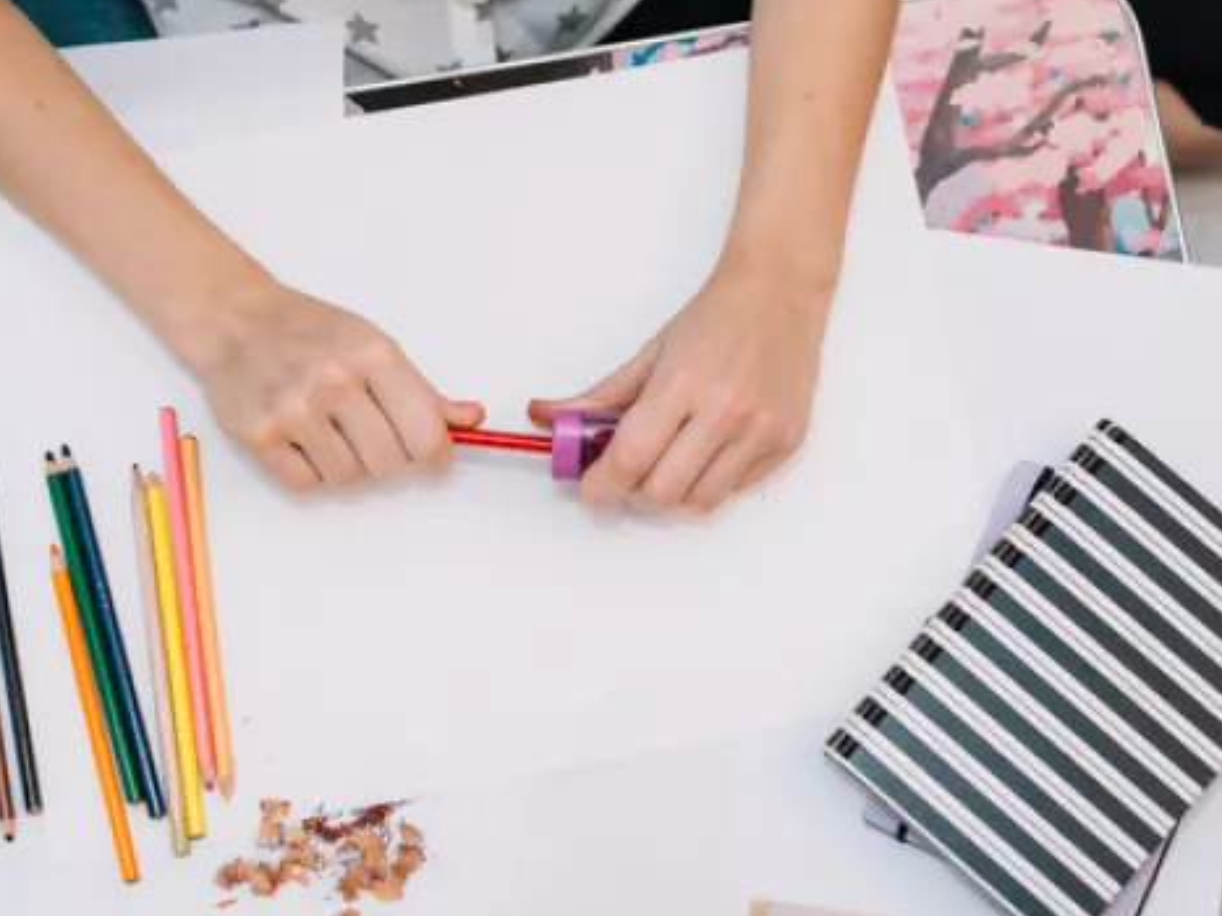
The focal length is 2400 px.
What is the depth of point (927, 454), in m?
1.10
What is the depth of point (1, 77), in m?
1.10
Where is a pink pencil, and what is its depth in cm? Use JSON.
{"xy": [187, 587], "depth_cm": 108.4}
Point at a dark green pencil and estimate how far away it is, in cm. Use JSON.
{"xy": [113, 642], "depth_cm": 107.9}
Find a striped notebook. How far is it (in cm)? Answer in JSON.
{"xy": [1084, 684], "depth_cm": 105.5}
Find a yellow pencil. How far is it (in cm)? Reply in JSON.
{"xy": [158, 660], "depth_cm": 108.3}
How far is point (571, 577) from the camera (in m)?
1.09
